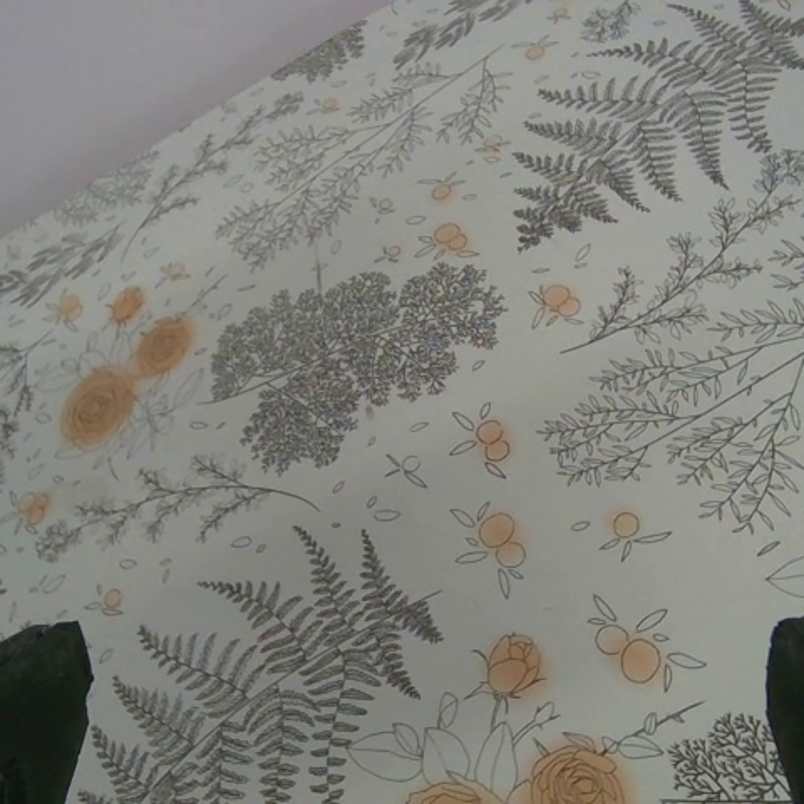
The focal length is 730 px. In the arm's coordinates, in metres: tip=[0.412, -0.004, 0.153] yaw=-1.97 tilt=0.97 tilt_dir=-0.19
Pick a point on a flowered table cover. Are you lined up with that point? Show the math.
Flowered table cover: at (369, 335)
Spot straight below the gripper: (569, 734)
Error right in the picture ≈ -0.066 m
Error up in the picture ≈ 0.152 m
Picture right, in the arm's axes = (cos(yaw), sin(yaw)) = (cos(-1.97), sin(-1.97)) = (-0.389, -0.921)
Picture up, in the arm's axes = (-sin(yaw), cos(yaw)) = (0.921, -0.389)
Move = error right · picture right + error up · picture up = -0.066 · (-0.389, -0.921) + 0.152 · (0.921, -0.389) = (0.166, 0.002) m
New position = tip + move = (0.412, -0.004) + (0.166, 0.002) = (0.578, -0.002) m
Distance to move = √(0.166² + 0.002²) = 0.166 m
Lined up (within 0.02 m)? 0.166 ≥ 0.02, so no
